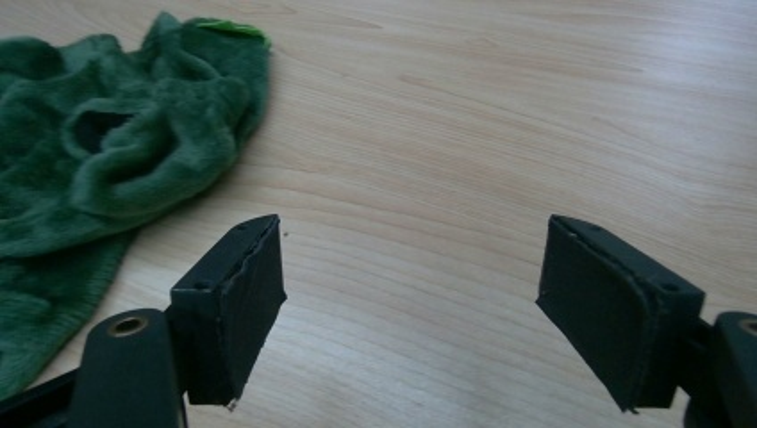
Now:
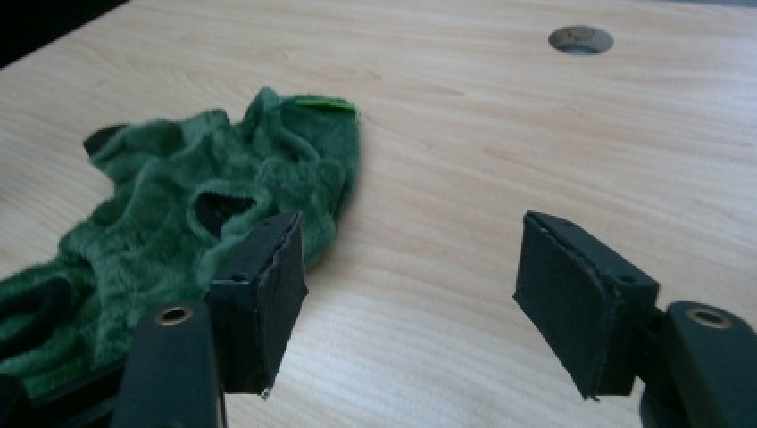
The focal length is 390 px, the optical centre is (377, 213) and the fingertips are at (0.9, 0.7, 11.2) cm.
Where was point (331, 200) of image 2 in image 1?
[230, 114]
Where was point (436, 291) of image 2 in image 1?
[346, 207]
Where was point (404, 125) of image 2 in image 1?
[318, 56]
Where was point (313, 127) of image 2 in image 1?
[215, 49]
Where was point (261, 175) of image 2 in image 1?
[153, 94]
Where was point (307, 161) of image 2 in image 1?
[207, 80]
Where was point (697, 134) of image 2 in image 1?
[597, 62]
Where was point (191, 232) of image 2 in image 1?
[68, 154]
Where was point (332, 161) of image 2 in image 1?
[234, 79]
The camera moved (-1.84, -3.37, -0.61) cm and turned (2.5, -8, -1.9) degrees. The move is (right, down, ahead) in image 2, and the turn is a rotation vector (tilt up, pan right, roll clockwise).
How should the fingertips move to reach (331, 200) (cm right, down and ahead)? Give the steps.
Same point in image 1: (230, 114)
Lens distortion: small
Without the rotation = (230, 114) rotated by (-2.5, 8, 1.9) degrees = (293, 132)
Parallax in y = 132 - 200 = -68 px
Pixels from centre = 132 - 213 = -81 px
Depth = (focal length * move down - pixels from centre * move ahead) / parallax = (390 * (-3.37) - (-81) * (-0.61)) / (-68) = (-1314.3 - 49.41) / (-68) = -1363.71 / (-68) = 20.1 cm
Right of the camera = (x - centre x) * depth / focal length = (331 - 377) * 20.1 / 390 = -2.4 cm
Down from the camera = (y - centre y) * depth / focal length = (200 - 213) * 20.1 / 390 = -0.7 cm
Offset = (right, down, depth) - fingertips = (-2.4, -0.7, 20.1) - (0.9, 0.7, 11.2) = (-3.3, -1.4, 8.9) cm
Would the fingertips close on that exact spot? no
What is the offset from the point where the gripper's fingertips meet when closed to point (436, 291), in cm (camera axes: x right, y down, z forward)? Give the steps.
Same point in image 1: (346, 207)
Lens distortion: small
Without the rotation = (346, 207) rotated by (-2.5, 8, 1.9) degrees = (400, 224)
Parallax in y = 224 - 291 = -67 px
Pixels from centre = 224 - 213 = 11 px
Depth = (focal length * move down - pixels from centre * move ahead) / parallax = (390 * (-3.37) - 11 * (-0.61)) / (-67) = (-1314.3 - (-6.71)) / (-67) = -1307.59 / (-67) = 19.5 cm
Right of the camera = (x - centre x) * depth / focal length = (436 - 377) * 19.5 / 390 = 3.0 cm
Down from the camera = (y - centre y) * depth / focal length = (291 - 213) * 19.5 / 390 = 3.9 cm
Offset = (right, down, depth) - fingertips = (3.0, 3.9, 19.5) - (0.9, 0.7, 11.2) = (2.1, 3.2, 8.3) cm
Would the fingertips close on that exact spot? no
